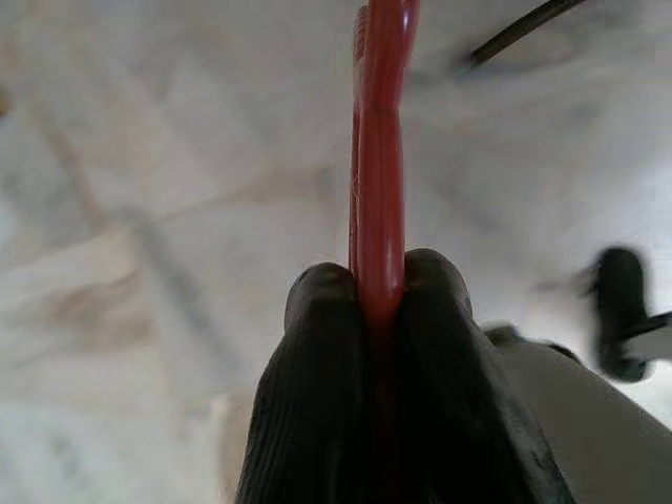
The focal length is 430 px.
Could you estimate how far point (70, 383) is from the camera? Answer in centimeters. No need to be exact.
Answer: Approximately 79 centimeters.
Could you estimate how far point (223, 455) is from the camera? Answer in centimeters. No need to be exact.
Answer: Approximately 72 centimeters.
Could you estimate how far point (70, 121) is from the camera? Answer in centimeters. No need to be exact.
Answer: Approximately 80 centimeters.
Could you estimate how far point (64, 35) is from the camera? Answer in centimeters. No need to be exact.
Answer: Approximately 81 centimeters.
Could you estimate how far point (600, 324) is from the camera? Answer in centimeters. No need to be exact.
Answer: Approximately 59 centimeters.
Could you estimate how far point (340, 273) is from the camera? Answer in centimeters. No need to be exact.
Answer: Approximately 8 centimeters.
